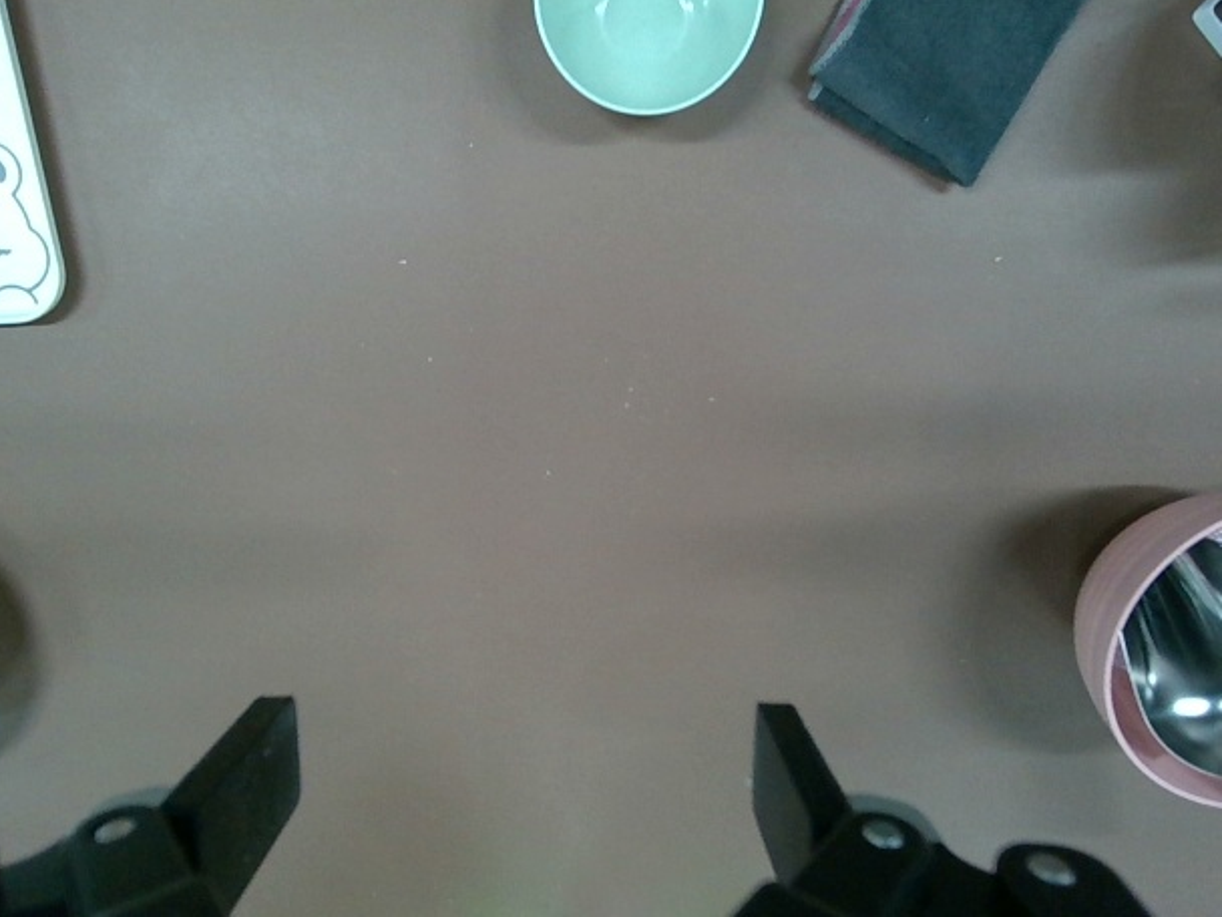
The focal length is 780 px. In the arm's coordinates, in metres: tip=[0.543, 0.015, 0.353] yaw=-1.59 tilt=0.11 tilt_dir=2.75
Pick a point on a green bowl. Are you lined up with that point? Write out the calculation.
Green bowl: pixel (648, 31)
Spot straight below the gripper: (582, 414)
Gap right in the picture ≈ 0.042 m
Gap up in the picture ≈ 0.226 m
Picture right, in the arm's axes = (cos(yaw), sin(yaw)) = (cos(-1.59), sin(-1.59)) = (-0.019, -1.000)
Picture up, in the arm's axes = (-sin(yaw), cos(yaw)) = (1.000, -0.019)
Move = gap right × picture right + gap up × picture up = 0.042 × (-0.019, -1.000) + 0.226 × (1.000, -0.019) = (0.225, -0.046) m
Goal = tip + move = (0.543, 0.015) + (0.225, -0.046) = (0.768, -0.031) m
Distance to move = √(0.225² + (-0.046)²) = 0.230 m
Lined up (within 0.02 m)? 0.230 ≥ 0.02, so no
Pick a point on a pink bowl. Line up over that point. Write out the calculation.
Pink bowl: pixel (1130, 564)
Spot straight below the gripper: (582, 414)
Gap right in the picture ≈ 0.320 m
Gap up in the picture ≈ -0.079 m
Picture right, in the arm's axes = (cos(yaw), sin(yaw)) = (cos(-1.59), sin(-1.59)) = (-0.019, -1.000)
Picture up, in the arm's axes = (-sin(yaw), cos(yaw)) = (1.000, -0.019)
Move = gap right × picture right + gap up × picture up = 0.320 × (-0.019, -1.000) + (-0.079) × (1.000, -0.019) = (-0.085, -0.318) m
Goal = tip + move = (0.543, 0.015) + (-0.085, -0.318) = (0.458, -0.303) m
Distance to move = √((-0.085)² + (-0.318)²) = 0.329 m
Lined up before moving (within 0.02 m)? 0.329 ≥ 0.02, so no
